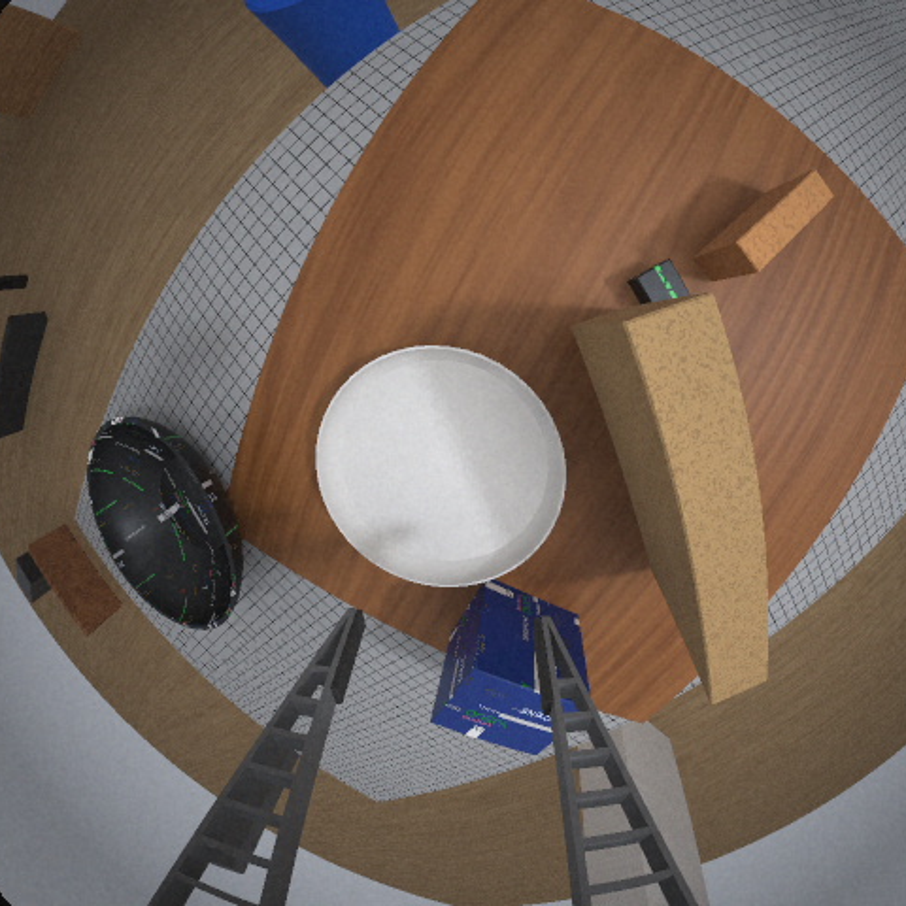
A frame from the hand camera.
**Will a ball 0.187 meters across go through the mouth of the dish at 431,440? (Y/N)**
N

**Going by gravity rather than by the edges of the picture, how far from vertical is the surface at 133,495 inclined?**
Approx. 44 deg

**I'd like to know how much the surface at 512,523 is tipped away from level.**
Approx. 1 deg

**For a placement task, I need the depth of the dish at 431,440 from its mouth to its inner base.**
Approx. 0.016 meters

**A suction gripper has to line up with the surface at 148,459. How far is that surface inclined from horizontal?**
Approx. 42 deg

